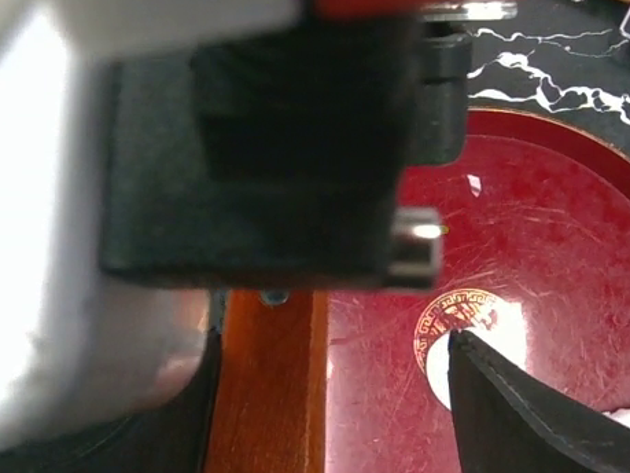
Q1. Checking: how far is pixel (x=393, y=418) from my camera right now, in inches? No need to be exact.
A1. 15 in

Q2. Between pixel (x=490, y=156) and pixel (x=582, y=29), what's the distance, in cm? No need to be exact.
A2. 11 cm

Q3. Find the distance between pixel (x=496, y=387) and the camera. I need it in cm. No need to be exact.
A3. 10 cm

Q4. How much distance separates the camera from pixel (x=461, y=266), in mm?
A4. 389 mm

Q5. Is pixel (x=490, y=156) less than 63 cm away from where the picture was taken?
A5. Yes

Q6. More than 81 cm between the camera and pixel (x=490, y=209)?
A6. No

